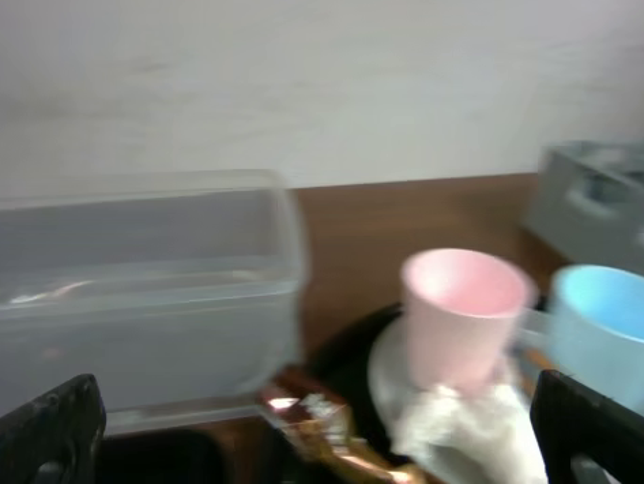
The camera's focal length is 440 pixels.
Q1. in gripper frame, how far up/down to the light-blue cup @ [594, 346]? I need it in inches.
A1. Go 3.9 in down.

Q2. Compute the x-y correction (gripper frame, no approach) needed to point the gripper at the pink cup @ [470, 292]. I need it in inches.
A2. Move 4.2 in right and 4.0 in down.

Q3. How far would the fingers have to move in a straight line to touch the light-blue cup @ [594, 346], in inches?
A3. Roughly 9.2 in.

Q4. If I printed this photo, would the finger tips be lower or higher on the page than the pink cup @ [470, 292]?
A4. The finger tips are lower in the photo.

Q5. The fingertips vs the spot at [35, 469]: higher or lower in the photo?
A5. The fingertips are higher in the photo.

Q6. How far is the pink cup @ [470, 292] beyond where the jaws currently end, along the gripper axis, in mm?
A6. Roughly 198 mm ahead of the tips.

